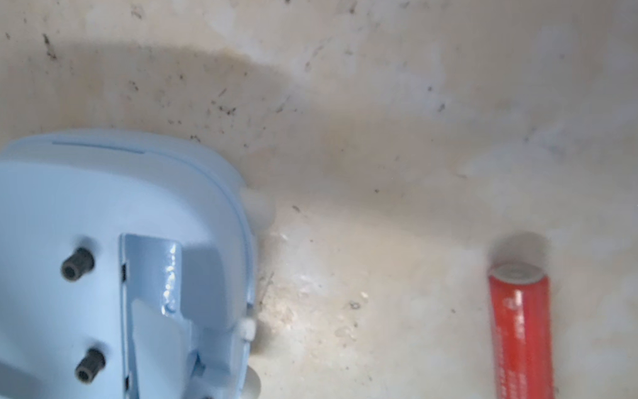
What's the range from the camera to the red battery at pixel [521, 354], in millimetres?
136 millimetres.

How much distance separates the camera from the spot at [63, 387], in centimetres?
About 10.9 centimetres from the camera.

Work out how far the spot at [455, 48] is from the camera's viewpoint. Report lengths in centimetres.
Its depth is about 12.2 centimetres.

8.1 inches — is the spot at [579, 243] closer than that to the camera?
yes

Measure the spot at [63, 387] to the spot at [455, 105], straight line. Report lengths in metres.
The distance is about 0.132 metres.

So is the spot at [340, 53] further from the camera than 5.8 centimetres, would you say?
yes

